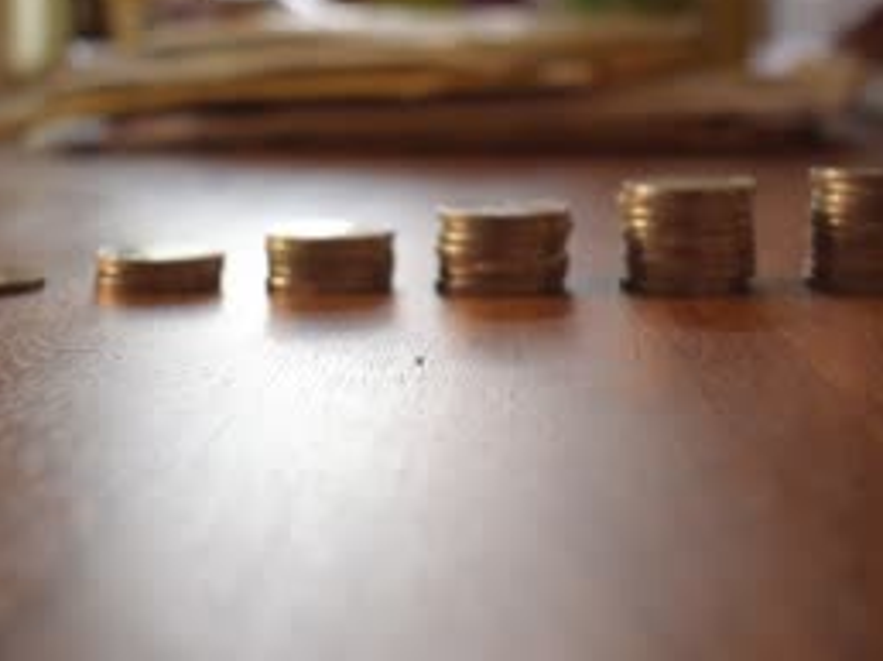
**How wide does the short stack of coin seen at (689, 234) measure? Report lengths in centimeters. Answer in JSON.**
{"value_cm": 2.3}

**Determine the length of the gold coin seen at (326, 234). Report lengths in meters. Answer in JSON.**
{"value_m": 0.023}

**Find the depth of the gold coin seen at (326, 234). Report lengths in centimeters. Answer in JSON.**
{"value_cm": 61.5}

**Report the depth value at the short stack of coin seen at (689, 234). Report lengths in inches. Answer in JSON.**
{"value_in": 23.7}

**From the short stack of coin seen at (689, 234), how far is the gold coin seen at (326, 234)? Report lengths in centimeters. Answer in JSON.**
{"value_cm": 6.7}

